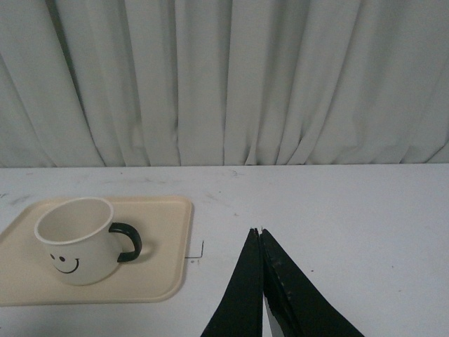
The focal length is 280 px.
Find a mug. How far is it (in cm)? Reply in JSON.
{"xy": [75, 231], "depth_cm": 40.4}
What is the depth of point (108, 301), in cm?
35.5
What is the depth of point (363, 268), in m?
0.411
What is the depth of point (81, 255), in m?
0.340
